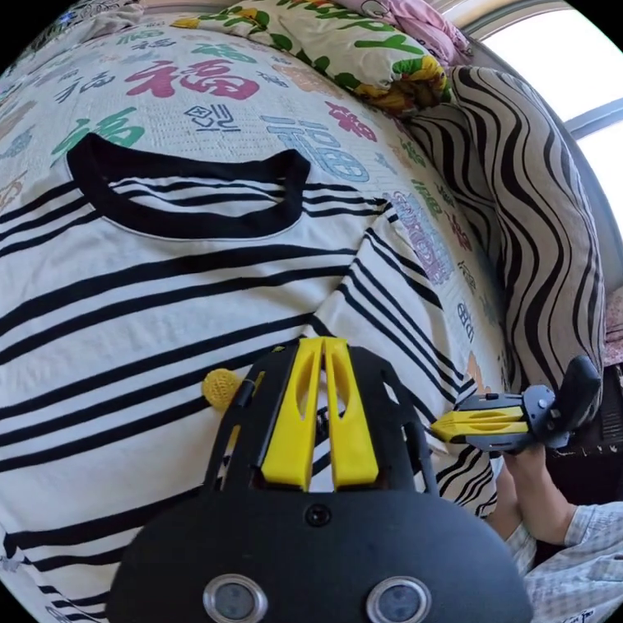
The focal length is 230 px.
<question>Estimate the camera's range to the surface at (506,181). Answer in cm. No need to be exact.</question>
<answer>43 centimetres.</answer>
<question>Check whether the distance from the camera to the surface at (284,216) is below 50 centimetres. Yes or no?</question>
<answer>Yes.</answer>
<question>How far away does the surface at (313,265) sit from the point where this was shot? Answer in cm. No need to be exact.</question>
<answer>22 centimetres.</answer>
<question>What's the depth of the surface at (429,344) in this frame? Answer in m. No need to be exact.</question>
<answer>0.27 metres.</answer>
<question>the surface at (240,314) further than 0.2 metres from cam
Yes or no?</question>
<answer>No.</answer>
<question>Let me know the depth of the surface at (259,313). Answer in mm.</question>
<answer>180 millimetres.</answer>
